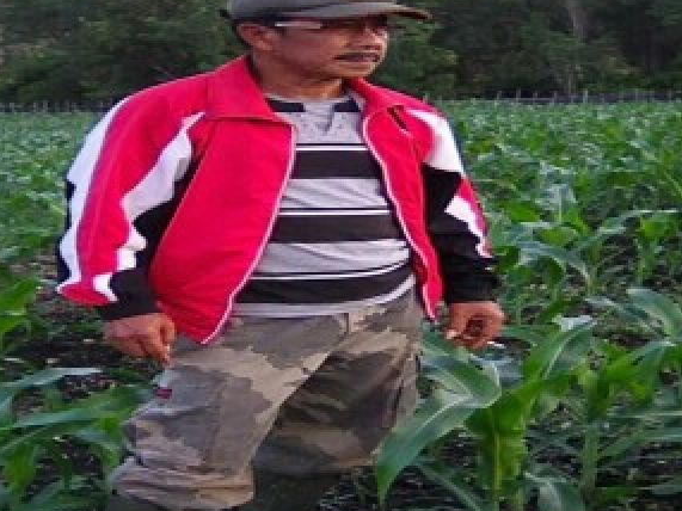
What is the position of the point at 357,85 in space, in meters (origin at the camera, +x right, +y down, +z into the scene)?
(0.03, -0.33, 2.60)

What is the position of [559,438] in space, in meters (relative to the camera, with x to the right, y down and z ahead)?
(0.48, 0.40, 2.96)

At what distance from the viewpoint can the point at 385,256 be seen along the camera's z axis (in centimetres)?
259

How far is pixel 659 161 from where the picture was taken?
8149mm

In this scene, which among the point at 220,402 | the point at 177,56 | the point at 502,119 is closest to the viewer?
the point at 220,402

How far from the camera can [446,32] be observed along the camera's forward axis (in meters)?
56.9

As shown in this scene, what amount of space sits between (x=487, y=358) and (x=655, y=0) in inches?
2148

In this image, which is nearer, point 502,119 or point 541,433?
point 541,433

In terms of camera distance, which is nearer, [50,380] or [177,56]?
[50,380]

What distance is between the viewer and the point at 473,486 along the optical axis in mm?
3162

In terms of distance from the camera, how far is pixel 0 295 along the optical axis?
3896 mm

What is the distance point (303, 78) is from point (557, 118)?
15.9 m

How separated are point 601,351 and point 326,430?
0.80 m

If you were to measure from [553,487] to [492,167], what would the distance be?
6.78 m

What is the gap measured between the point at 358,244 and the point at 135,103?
0.49m

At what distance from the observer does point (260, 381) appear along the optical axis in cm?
242

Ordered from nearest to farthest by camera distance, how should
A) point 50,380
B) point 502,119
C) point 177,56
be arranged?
point 50,380 → point 502,119 → point 177,56

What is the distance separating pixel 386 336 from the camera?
2.61 metres

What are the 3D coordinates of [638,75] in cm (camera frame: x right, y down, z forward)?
(1132, -684, 5232)

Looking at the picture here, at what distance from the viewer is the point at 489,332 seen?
9.06 feet

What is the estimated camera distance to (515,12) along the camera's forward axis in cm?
5664

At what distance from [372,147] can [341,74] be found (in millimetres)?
158

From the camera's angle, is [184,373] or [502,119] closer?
[184,373]
